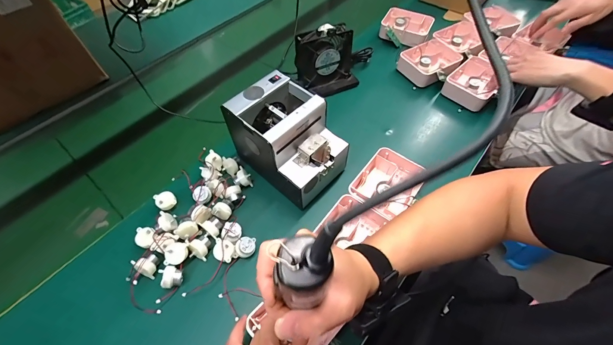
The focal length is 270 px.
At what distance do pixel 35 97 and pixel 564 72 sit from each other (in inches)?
44.20

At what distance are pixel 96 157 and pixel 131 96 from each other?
0.669ft

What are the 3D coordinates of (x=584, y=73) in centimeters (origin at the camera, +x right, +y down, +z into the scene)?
(47.8, -17.0, 47.2)

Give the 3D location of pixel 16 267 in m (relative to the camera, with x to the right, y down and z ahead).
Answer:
(-0.538, 0.175, 0.509)

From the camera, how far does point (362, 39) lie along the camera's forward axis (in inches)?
30.02

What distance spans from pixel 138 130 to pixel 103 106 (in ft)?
0.432

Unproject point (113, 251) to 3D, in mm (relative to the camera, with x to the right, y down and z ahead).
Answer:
(-343, 140, 488)

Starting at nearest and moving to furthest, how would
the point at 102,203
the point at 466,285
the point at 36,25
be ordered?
the point at 466,285 < the point at 102,203 < the point at 36,25

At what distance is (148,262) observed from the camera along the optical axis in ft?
1.419

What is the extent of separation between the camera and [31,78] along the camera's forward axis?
25.09 inches

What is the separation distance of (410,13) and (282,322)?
2.703 ft

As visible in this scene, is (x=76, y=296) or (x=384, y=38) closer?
(x=76, y=296)

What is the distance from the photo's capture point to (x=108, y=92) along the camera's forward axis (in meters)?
0.754

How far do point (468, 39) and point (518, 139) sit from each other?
0.319m

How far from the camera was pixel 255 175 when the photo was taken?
0.543m

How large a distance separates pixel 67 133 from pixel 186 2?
2.128 ft

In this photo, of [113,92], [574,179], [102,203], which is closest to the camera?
[574,179]

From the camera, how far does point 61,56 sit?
657mm

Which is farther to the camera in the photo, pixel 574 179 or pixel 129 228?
pixel 129 228

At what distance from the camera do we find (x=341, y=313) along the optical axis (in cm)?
21.4

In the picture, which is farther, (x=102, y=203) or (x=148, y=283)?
(x=102, y=203)

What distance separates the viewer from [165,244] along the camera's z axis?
1.452 ft

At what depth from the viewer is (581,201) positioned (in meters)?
0.244
